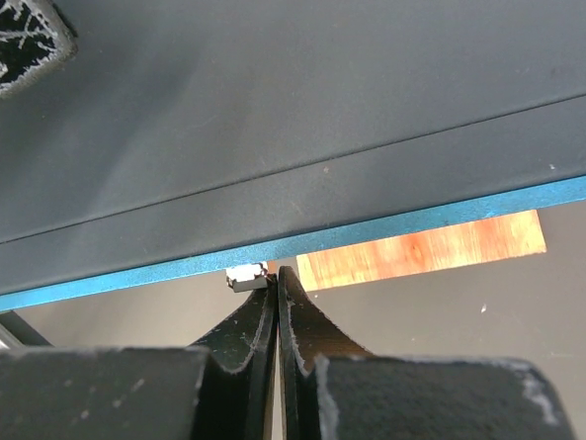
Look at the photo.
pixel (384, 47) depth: 9.3 centimetres
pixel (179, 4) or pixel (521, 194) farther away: pixel (179, 4)
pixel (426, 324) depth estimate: 36.3 centimetres
